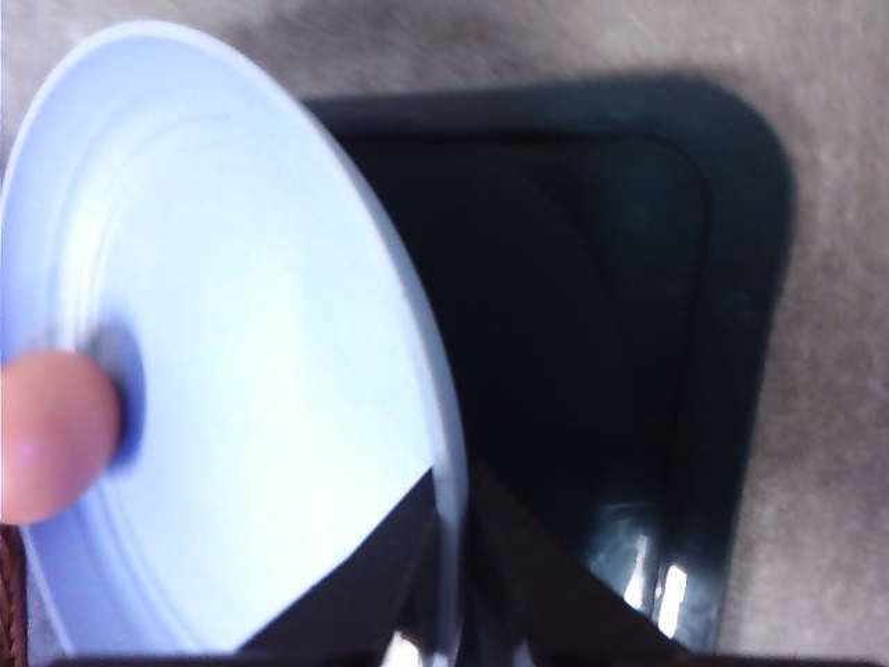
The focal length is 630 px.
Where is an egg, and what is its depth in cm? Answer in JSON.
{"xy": [60, 427], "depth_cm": 18.5}
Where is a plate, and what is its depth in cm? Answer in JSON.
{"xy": [199, 243], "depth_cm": 17.2}
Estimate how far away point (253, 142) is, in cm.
14.2
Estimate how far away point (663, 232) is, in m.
0.12
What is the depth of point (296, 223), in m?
0.14
